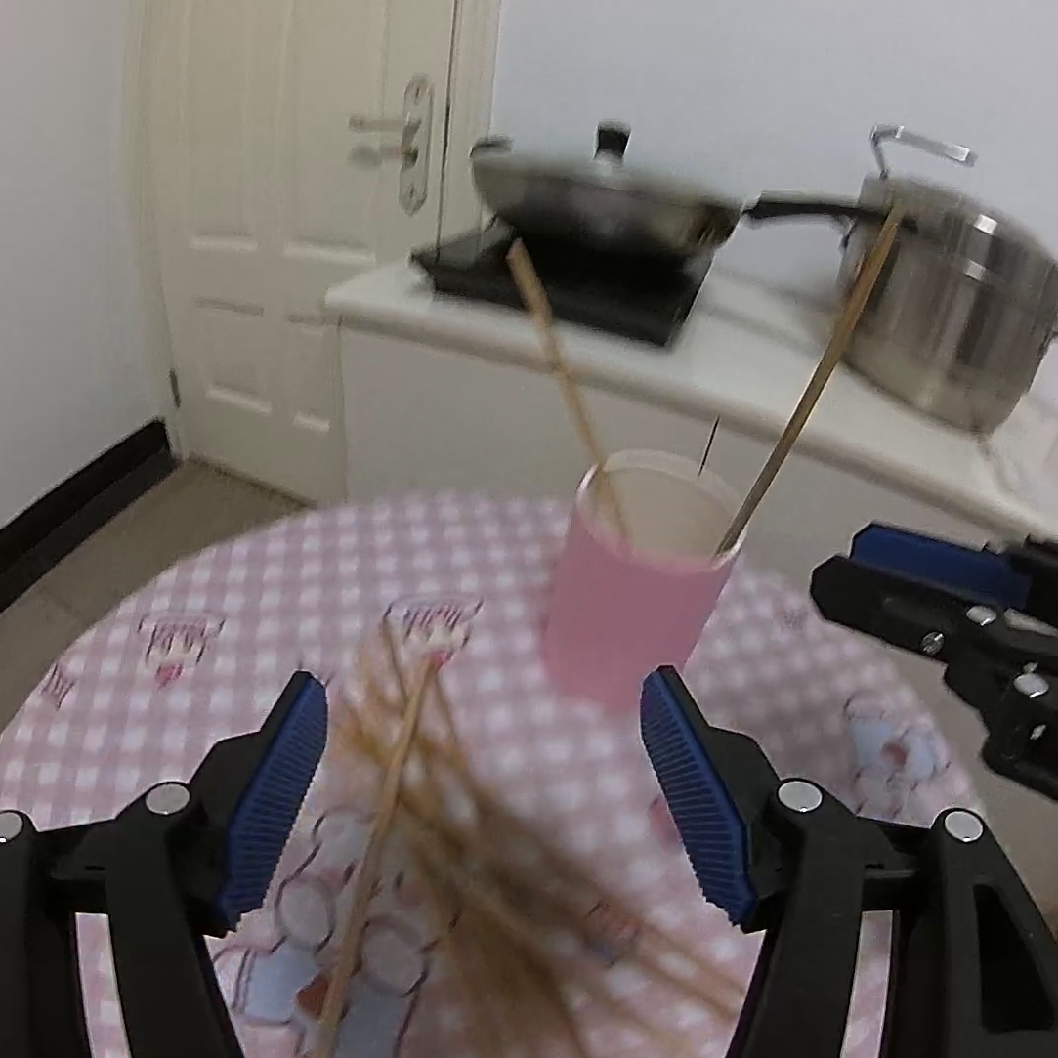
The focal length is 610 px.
> Judging by the image, how wide do you think the pink paper cup @ <623, 608> is? Tell me briefly.
7.6 cm wide.
> What's the overall length of the pink paper cup @ <623, 608>? Tell me briefly.
13.2 cm or so.
> Which is farther out, the chopstick @ <872, 264> or the steel pot @ <596, 202>? Tell me briefly.
The steel pot is farther.
